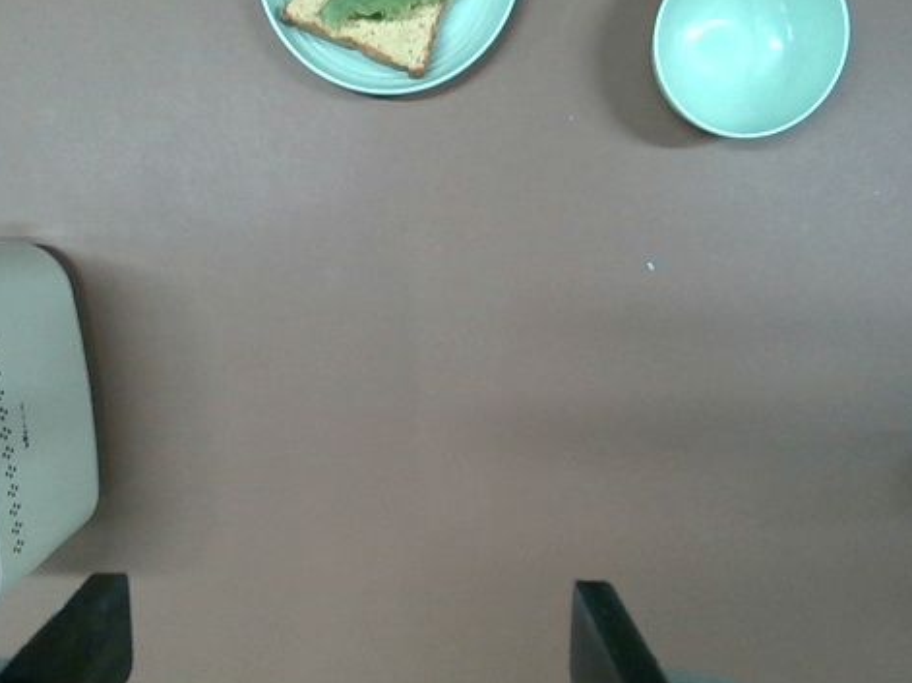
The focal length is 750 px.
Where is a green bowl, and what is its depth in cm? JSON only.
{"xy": [752, 24], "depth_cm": 55.5}
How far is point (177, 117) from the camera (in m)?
0.595
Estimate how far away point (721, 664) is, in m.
0.649
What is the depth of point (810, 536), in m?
0.628
